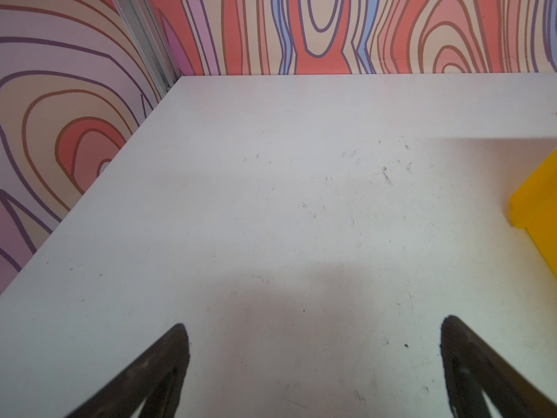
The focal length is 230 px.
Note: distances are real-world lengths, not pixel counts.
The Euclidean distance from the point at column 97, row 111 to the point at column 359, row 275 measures 38.2 centimetres.
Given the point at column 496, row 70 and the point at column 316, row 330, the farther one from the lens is the point at column 496, row 70.
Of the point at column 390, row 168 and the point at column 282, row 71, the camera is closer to the point at column 390, row 168.
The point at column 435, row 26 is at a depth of 31.6 centimetres.
